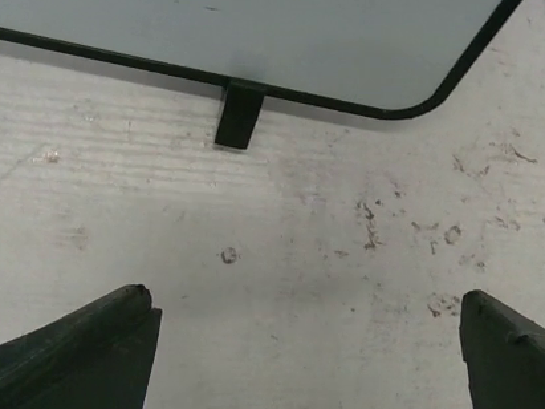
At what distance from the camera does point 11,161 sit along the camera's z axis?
22.6 cm

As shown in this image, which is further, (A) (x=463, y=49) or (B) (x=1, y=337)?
(B) (x=1, y=337)

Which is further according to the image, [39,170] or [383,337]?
[383,337]

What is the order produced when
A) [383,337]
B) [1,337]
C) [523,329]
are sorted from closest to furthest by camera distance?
1. [523,329]
2. [1,337]
3. [383,337]

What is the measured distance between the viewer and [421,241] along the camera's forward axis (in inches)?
9.83

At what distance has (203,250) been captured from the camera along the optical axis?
0.775 ft

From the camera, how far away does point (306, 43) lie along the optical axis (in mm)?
189

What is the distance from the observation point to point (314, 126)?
0.24 meters

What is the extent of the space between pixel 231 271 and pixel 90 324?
12.6 centimetres

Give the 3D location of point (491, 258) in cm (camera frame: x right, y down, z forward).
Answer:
(10.1, 2.5, 25.4)

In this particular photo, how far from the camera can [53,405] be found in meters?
0.10

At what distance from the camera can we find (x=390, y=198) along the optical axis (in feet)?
0.81

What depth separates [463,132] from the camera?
0.826ft

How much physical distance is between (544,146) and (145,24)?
0.18 m

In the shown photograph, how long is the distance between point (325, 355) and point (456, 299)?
65 millimetres

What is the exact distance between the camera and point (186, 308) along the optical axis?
23.6 cm

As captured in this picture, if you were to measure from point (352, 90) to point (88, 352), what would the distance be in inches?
5.45

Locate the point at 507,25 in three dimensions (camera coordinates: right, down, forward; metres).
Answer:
(0.106, -0.080, 0.254)

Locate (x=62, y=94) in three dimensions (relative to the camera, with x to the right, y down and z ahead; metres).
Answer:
(-0.079, -0.041, 0.229)

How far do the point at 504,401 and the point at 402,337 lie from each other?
5.71 inches

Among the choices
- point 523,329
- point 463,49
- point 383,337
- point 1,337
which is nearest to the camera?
point 523,329

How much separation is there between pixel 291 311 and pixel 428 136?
97 mm

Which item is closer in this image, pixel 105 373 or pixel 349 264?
pixel 105 373
